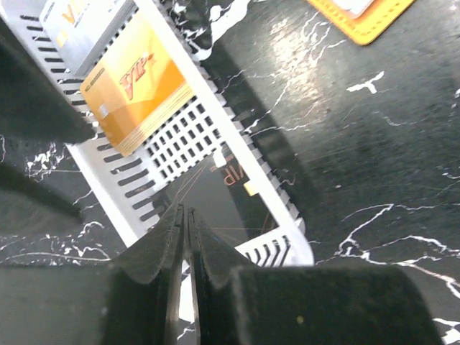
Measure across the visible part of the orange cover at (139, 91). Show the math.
Real span ≈ 6.3 cm
Opposite edges: (104, 54), (165, 120)
Apparent span = √((165 − 104)² + (120 − 54)²) = 90 px
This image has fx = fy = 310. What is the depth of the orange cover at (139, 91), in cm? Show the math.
Distance from the camera = focal length × real span / apparent span = 310 × 6.3 / 90 = 21.7 cm
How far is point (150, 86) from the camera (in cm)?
19.7
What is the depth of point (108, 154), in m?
0.221
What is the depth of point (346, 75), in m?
0.155
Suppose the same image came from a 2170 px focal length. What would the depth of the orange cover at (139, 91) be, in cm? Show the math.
Distance from the camera = focal length × real span / apparent span = 2170 × 6.3 / 90 = 151.9 cm
